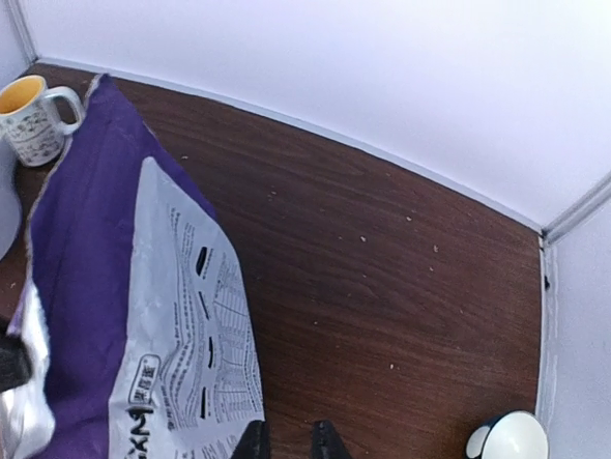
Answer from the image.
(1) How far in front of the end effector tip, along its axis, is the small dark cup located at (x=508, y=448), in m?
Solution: 0.126 m.
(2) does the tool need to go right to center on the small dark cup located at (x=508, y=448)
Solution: Yes.
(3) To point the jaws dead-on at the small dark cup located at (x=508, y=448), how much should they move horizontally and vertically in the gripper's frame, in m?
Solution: 0.262 m to the right / 0.255 m down.
